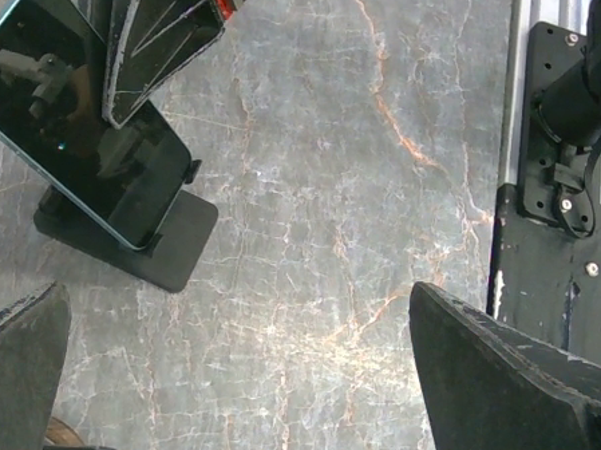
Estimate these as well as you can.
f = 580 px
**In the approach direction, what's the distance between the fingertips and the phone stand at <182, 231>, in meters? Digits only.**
0.18

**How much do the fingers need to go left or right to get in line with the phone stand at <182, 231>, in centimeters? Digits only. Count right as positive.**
-4

